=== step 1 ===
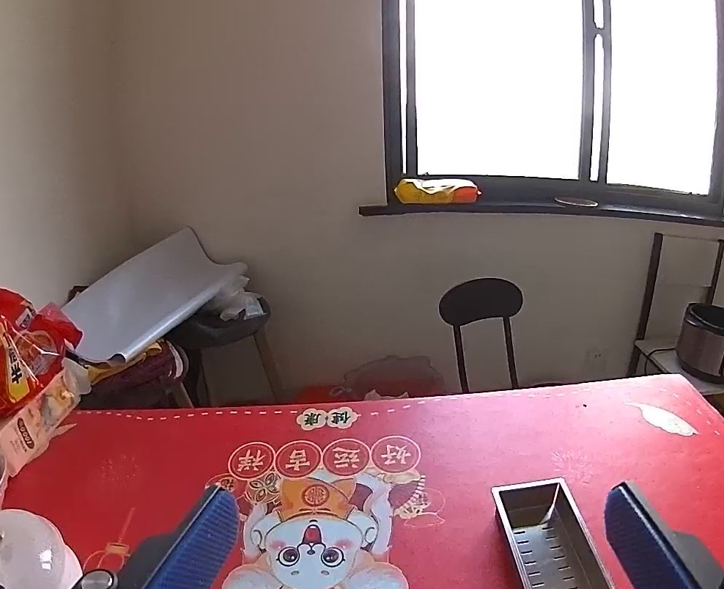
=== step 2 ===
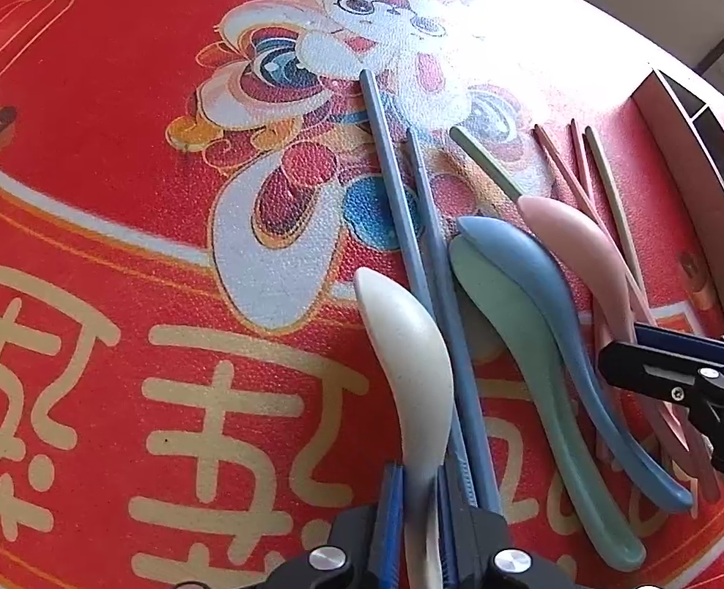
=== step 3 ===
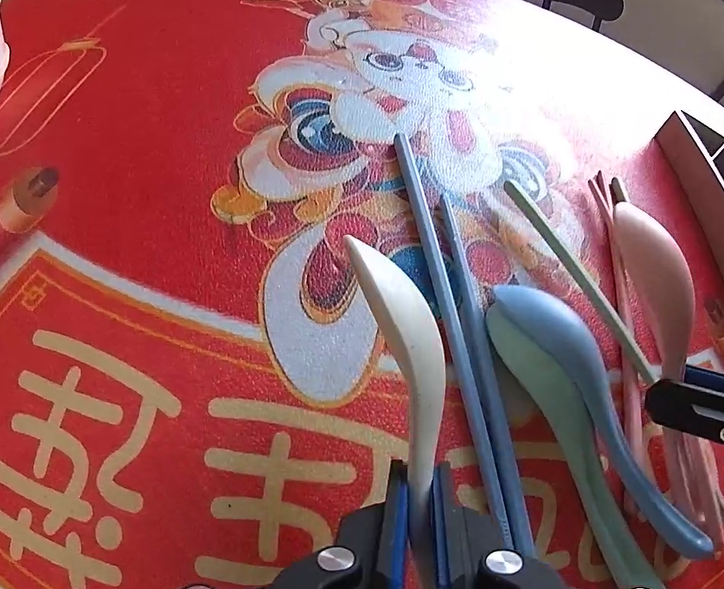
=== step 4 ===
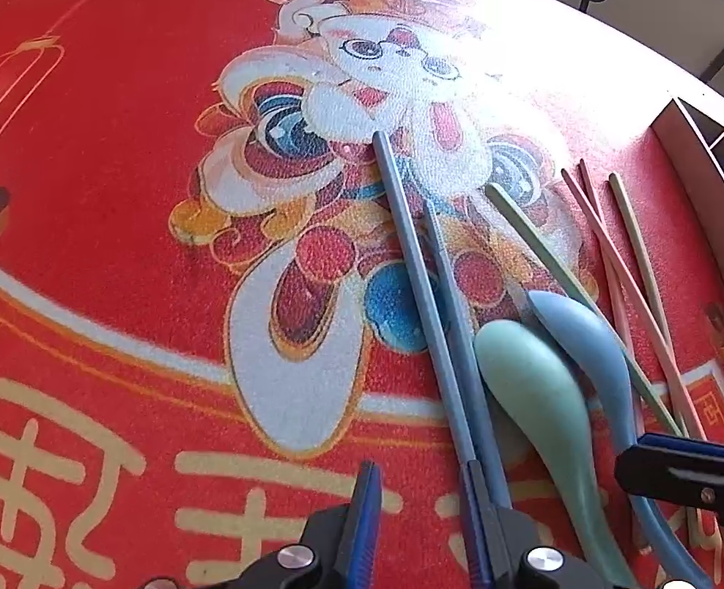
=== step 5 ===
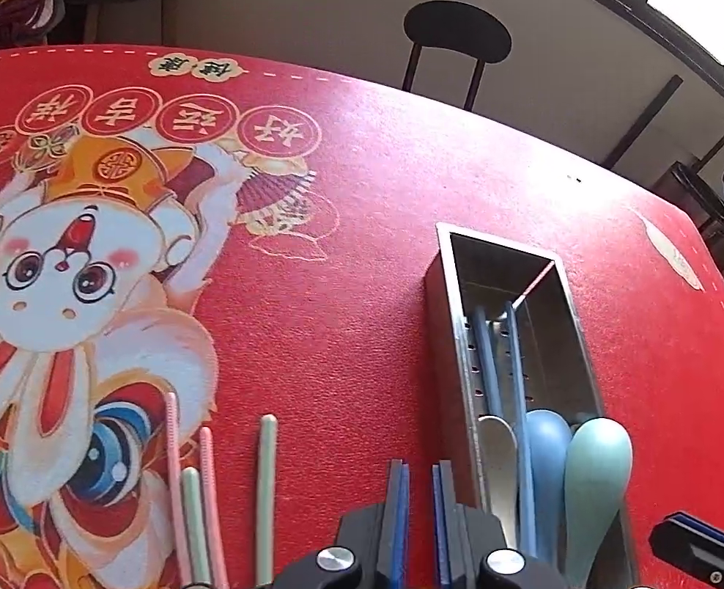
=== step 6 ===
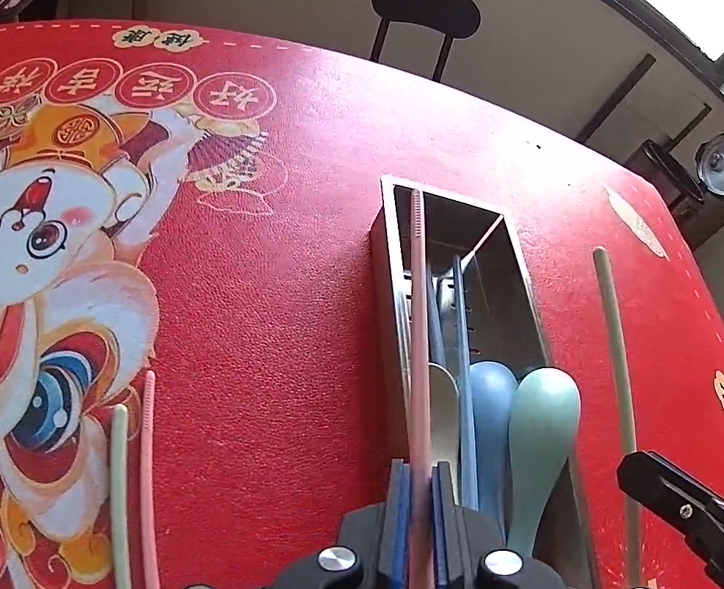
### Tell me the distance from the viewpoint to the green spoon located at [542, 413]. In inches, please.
8.2 inches

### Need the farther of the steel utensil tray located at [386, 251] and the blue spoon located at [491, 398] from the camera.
the steel utensil tray

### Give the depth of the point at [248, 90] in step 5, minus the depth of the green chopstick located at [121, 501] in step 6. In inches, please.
9.2 inches

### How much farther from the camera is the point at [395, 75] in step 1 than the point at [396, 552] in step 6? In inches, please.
47.1 inches

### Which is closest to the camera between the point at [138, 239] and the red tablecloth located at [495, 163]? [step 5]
the point at [138, 239]

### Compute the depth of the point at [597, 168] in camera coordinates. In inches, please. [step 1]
56.3 inches

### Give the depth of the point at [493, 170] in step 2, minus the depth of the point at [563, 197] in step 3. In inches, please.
-1.8 inches

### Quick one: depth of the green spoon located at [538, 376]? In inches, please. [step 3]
6.4 inches

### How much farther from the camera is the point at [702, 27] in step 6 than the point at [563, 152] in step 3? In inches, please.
30.5 inches

